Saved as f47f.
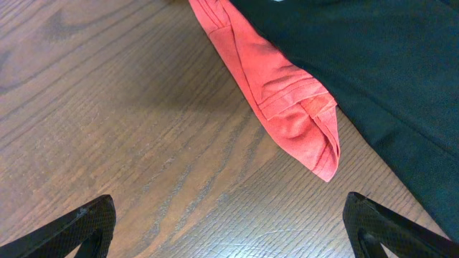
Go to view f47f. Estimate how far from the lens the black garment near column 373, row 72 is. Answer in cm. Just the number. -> 22.3
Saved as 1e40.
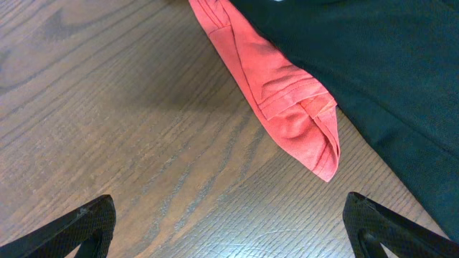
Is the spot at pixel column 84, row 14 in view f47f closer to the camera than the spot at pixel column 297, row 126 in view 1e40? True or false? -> false
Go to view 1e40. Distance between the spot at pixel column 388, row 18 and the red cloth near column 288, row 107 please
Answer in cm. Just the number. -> 14.1
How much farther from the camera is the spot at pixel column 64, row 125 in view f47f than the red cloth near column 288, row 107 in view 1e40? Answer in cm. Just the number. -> 3.5
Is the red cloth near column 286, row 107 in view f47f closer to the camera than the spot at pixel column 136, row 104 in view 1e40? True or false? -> true
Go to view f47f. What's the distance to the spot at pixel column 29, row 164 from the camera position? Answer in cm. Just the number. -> 24.6
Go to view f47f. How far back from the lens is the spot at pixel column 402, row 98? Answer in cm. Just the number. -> 22.1
